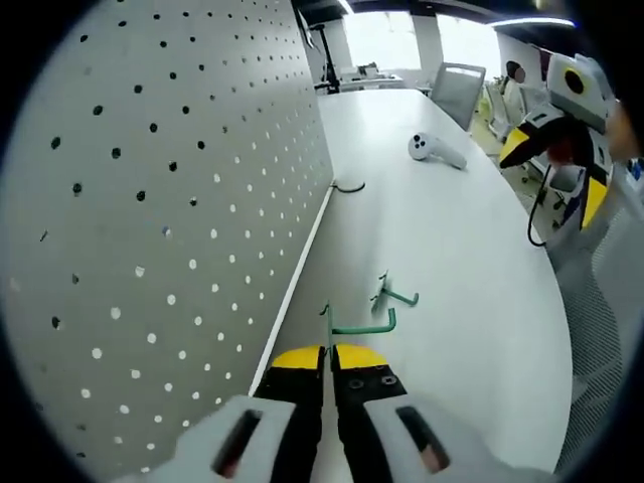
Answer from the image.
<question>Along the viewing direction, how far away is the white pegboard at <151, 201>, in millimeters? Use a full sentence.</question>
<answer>The camera sees the white pegboard at <151, 201> at a depth of 79 millimeters.</answer>
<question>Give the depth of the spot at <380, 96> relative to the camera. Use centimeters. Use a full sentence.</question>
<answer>The spot at <380, 96> has a depth from the camera of 108.1 centimeters.</answer>
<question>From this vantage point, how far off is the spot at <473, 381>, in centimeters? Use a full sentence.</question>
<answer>Seen from the camera, the spot at <473, 381> lies at a depth of 12.6 centimeters.</answer>
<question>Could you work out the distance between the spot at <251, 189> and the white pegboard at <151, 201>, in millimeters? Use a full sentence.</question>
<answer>The estimated distance from the white pegboard at <151, 201> to the spot at <251, 189> is 89 millimeters.</answer>
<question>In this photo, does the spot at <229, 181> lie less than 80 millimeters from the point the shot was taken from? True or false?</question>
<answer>false</answer>
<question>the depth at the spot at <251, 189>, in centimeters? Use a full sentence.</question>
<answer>The z-distance from the camera to the spot at <251, 189> is 16.1 centimeters.</answer>
